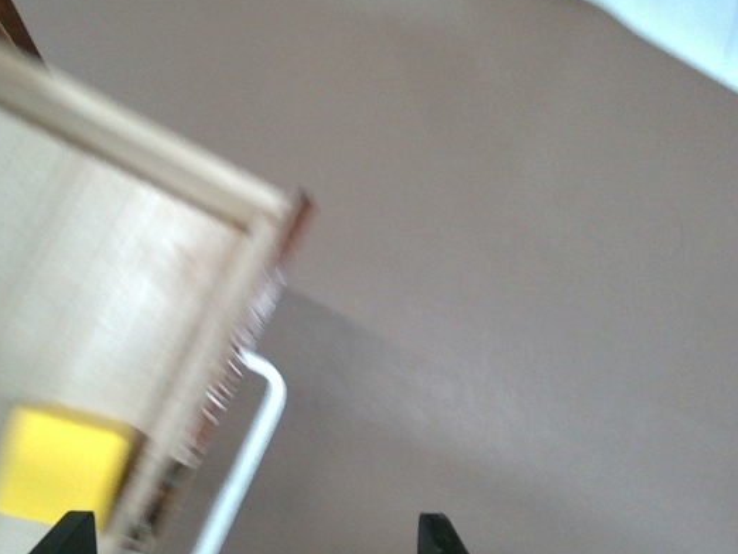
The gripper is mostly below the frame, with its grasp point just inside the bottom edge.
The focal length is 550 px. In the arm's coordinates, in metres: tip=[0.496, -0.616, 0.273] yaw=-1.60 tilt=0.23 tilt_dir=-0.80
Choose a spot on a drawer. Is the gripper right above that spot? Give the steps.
Drawer: pixel (48, 317)
Where the gripper would land: (222, 441)
Gap right in the picture ≈ -0.100 m
Gap up in the picture ≈ 0.085 m
Picture right, in the arm's axes = (cos(yaw), sin(yaw)) = (cos(-1.60), sin(-1.60)) = (-0.029, -1.000)
Picture up, in the arm's axes = (-sin(yaw), cos(yaw)) = (1.000, -0.029)
Move = gap right * picture right + gap up * picture up = -0.100 * (-0.029, -1.000) + 0.085 * (1.000, -0.029) = (0.088, 0.098) m
Target = tip + move = (0.496, -0.616) + (0.088, 0.098) = (0.584, -0.518) m
Distance to move = sqrt(0.088^2 + 0.098^2) = 0.132 m
Lined up (within 0.02 m)? 0.132 >= 0.02, so no
